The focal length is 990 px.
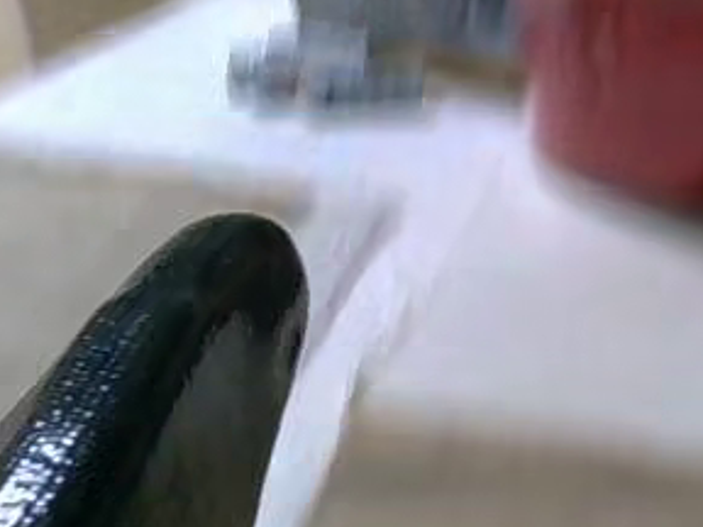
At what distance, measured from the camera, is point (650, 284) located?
255 millimetres

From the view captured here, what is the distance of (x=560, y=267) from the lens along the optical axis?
0.266 meters

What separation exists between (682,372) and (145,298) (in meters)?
0.169

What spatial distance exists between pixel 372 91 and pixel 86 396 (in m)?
0.315

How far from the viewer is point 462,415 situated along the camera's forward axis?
213 millimetres

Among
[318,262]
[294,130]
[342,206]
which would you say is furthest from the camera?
[294,130]

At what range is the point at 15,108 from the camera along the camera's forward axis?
1.259 ft

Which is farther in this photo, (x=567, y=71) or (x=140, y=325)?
(x=567, y=71)

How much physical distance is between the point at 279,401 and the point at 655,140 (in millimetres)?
207

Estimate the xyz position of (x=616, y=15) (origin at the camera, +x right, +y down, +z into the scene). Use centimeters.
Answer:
(7.4, -6.9, 26.4)

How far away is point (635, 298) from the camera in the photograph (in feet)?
0.816

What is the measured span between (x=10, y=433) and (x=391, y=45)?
13.85 inches

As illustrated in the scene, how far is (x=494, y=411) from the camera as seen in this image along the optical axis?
21.4cm

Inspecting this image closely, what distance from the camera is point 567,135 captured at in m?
0.299

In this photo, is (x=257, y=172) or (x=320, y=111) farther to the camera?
(x=320, y=111)

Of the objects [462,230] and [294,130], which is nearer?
[462,230]

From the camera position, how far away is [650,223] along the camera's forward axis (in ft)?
0.933

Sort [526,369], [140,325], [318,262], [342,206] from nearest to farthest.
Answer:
[140,325] < [526,369] < [318,262] < [342,206]

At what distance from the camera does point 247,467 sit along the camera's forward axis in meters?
0.088

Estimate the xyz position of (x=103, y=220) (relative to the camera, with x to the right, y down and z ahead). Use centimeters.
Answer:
(-7.0, -1.3, 29.9)

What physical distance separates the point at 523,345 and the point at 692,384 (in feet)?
0.135

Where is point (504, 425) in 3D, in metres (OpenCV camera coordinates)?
(0.033, 0.034, 0.209)

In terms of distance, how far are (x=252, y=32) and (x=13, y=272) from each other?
212 mm
